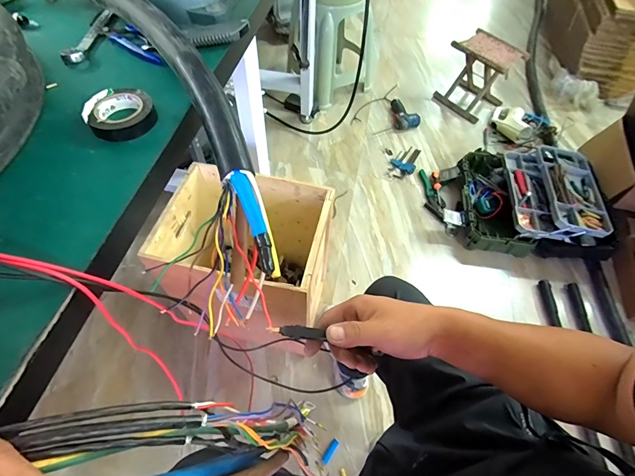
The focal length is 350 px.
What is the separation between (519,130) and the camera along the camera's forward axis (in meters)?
1.73

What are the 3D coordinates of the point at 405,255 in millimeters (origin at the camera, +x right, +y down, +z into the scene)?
(337, 67, 1338)

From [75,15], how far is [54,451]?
2.007ft

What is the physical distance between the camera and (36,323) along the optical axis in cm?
27.5

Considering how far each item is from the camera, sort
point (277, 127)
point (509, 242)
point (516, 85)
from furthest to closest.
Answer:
point (516, 85) > point (277, 127) > point (509, 242)

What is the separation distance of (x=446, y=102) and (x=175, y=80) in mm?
1769

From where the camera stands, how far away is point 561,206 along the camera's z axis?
1257 mm

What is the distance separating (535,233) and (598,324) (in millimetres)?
390

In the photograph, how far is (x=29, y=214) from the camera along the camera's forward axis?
33.4 cm

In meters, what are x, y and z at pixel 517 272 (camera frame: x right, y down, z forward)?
(0.751, 0.130, 1.314)

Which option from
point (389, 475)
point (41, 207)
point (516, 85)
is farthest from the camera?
point (516, 85)

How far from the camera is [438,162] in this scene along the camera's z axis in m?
1.67

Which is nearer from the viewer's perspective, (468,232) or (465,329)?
(465,329)

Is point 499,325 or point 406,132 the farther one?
point 406,132

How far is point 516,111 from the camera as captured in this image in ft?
5.91

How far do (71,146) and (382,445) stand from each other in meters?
0.53

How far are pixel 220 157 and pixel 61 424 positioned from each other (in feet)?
0.91

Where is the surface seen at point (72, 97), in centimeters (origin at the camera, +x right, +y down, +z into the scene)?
(-30.6, -17.5, 43.7)

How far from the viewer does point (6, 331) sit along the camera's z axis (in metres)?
0.27

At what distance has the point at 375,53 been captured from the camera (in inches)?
81.19

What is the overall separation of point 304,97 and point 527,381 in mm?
1578

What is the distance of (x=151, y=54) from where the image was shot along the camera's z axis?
483 millimetres

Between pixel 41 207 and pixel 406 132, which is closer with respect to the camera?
pixel 41 207
